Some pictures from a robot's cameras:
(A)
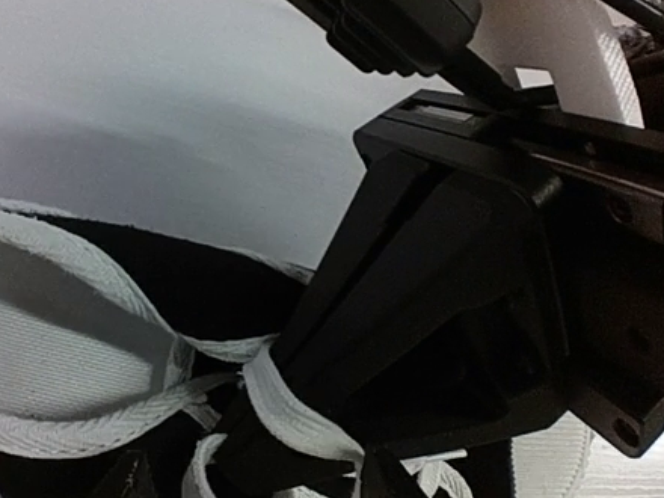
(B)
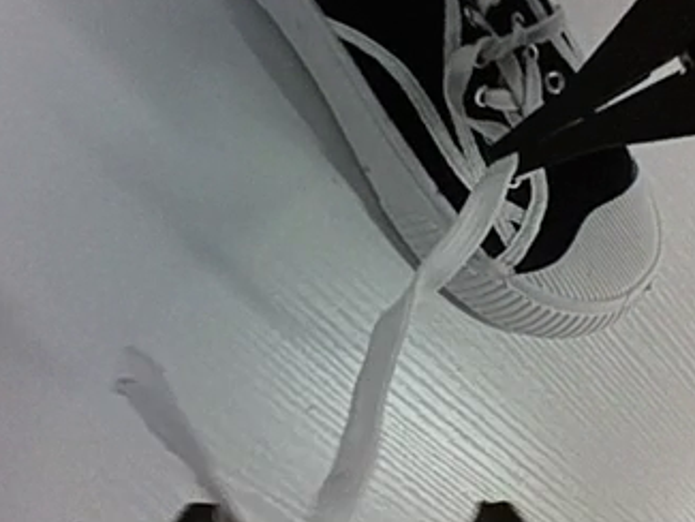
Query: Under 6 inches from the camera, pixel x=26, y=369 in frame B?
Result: no
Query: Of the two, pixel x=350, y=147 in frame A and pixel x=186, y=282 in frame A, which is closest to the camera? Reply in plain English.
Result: It looks like pixel x=186, y=282 in frame A is nearer.
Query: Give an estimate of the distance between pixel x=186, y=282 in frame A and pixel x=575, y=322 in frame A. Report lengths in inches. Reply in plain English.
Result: approx 3.5 inches
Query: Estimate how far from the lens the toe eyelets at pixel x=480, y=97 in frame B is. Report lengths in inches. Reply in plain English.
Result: About 9.7 inches from the camera.
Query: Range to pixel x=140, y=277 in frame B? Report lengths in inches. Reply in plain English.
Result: Roughly 9.8 inches from the viewpoint.
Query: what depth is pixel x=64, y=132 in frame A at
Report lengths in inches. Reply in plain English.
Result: 6.7 inches or so.
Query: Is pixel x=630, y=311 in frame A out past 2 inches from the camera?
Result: yes
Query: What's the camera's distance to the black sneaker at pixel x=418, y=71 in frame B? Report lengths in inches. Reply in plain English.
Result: 9.2 inches.
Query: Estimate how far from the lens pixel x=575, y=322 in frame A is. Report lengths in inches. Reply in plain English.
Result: Estimated at 4.0 inches.
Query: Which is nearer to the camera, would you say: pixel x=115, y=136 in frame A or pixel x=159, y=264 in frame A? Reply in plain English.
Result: Looks like pixel x=159, y=264 in frame A.
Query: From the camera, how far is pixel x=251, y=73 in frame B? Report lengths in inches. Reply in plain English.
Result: Pixel x=251, y=73 in frame B sits about 10.5 inches away.
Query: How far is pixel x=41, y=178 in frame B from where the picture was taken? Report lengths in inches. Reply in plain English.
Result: It's 9.4 inches away.
